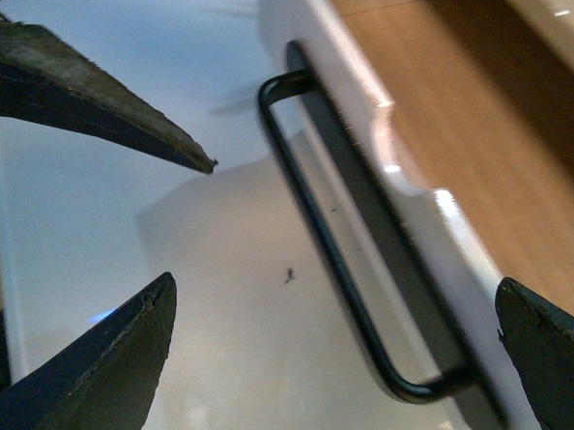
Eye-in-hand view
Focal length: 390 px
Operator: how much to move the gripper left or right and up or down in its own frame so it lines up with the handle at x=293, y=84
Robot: 13 mm left / 21 mm up
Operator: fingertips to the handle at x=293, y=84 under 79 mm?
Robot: nope
